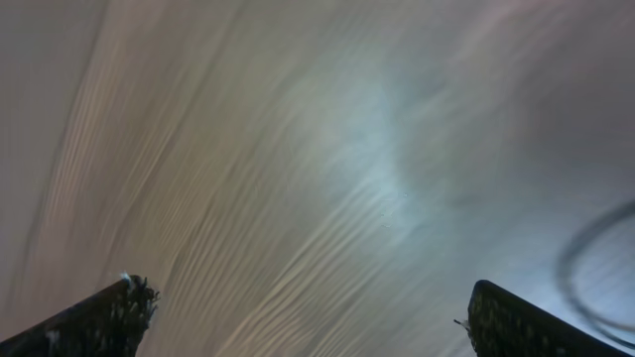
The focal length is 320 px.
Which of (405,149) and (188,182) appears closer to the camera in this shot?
(405,149)

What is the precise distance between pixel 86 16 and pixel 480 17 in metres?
0.438

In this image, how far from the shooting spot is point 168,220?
41.5cm

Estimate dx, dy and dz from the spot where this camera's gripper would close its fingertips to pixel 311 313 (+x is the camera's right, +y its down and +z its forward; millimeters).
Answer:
(-4, 117, 262)

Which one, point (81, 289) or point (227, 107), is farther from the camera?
point (81, 289)

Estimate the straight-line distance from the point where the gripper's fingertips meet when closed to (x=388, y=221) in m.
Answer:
0.222

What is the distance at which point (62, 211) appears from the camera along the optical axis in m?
0.500

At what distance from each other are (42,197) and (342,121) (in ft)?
1.657

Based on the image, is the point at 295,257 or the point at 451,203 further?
the point at 295,257

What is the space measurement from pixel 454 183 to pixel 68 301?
2.057 feet

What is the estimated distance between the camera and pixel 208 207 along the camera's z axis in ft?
1.265

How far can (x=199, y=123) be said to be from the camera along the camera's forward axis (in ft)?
1.214

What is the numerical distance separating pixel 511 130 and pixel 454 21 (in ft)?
0.324

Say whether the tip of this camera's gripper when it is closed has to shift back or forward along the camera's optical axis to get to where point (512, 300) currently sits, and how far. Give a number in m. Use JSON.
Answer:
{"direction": "back", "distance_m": 0.017}

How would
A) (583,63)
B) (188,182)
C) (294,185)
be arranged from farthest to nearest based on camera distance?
(188,182), (294,185), (583,63)

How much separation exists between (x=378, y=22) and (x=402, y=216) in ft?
0.574

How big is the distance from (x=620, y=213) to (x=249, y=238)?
333 mm

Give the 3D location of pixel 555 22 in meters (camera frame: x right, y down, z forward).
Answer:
(0.176, -0.113, 0.233)

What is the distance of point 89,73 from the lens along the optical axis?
0.426 m

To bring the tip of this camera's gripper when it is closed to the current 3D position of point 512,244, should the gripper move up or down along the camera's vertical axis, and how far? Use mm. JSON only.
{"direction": "down", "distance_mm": 22}

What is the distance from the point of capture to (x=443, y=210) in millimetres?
285

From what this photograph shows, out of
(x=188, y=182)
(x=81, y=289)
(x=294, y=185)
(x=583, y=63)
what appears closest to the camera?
(x=583, y=63)

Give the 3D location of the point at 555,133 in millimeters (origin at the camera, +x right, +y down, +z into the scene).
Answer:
(184, -33, 244)

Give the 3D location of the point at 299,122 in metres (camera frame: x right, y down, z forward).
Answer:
(-0.015, -0.054, 0.323)

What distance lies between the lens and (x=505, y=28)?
245mm

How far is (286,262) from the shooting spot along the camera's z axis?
0.357 meters

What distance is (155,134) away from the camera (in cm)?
39.8
